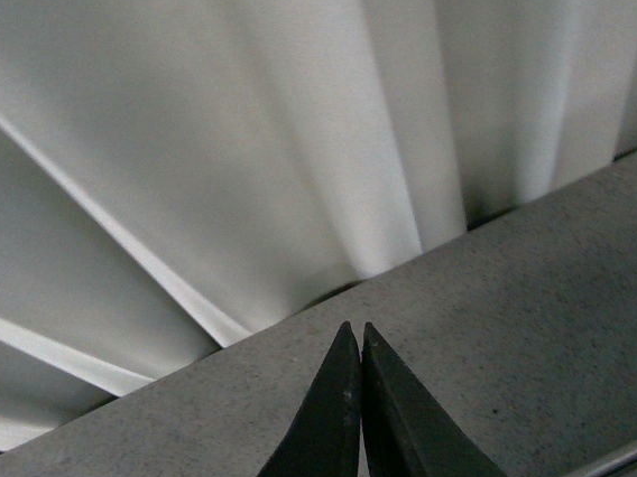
measured depth of the curtain at (230,138) - 0.33 metres.
farther from viewpoint the spot at (86,48) vs the spot at (105,195) - The spot at (105,195).
the spot at (208,21) depth value - 0.27 metres.
